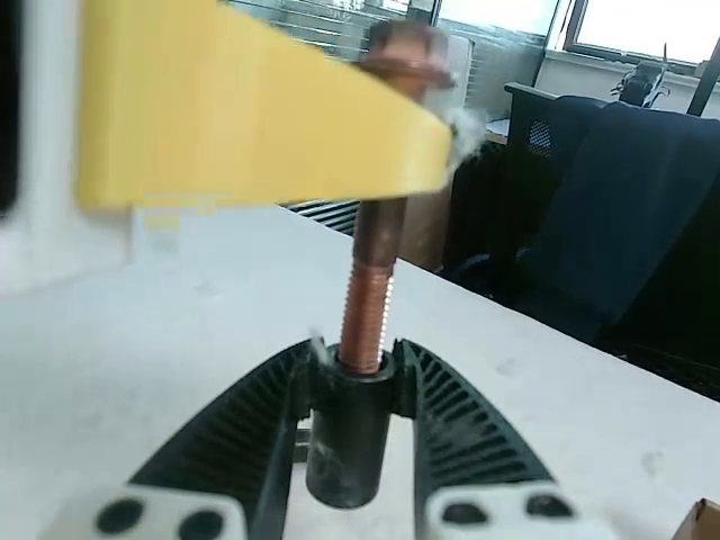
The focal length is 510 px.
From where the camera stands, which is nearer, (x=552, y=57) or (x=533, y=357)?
(x=533, y=357)

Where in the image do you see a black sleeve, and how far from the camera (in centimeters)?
(349, 439), 12.2 centimeters

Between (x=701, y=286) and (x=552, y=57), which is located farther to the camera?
(x=552, y=57)

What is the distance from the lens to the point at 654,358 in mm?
702

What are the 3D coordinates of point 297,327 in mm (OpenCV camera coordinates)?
(-58, 45, 400)

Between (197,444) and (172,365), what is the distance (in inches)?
10.46

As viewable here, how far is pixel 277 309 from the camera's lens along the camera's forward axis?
418mm

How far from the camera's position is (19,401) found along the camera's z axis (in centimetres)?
28.4

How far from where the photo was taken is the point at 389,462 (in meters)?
0.298

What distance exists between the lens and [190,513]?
7.3 cm

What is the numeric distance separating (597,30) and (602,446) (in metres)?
3.503

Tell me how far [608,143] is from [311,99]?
0.618 metres

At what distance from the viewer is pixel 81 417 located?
0.283 meters

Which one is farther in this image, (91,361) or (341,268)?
(341,268)

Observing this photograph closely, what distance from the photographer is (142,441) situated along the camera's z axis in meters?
0.277

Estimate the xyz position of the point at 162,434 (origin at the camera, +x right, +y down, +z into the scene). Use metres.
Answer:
(-0.116, 0.092, 0.284)

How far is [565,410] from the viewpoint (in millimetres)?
372

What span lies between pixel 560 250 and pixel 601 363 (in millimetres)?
227
